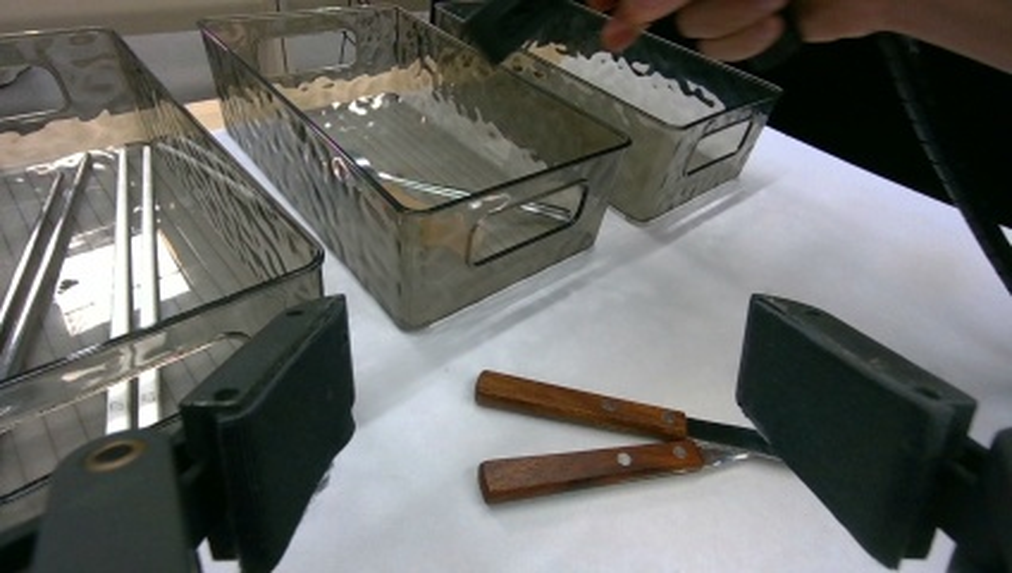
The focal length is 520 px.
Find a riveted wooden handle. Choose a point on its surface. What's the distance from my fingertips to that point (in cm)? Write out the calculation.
Where the fingertips would meet: at (549, 321), depth: about 11.4 cm
Riveted wooden handle: at (511, 392), depth: about 23.8 cm
Forward = object depth - fingertip depth = 23.8 - 11.4 = 12.4 cm
Right of the fingertips: about -0.7 cm
Down from the fingertips: about 4.1 cm
Total distance = sqrt(forward^2 + right^2 + down^2) = sqrt(12.4^2 + (-0.7)^2 + 4.1^2) = 13.1 cm
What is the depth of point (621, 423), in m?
0.24
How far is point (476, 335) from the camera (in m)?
0.27
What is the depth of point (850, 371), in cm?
7.2
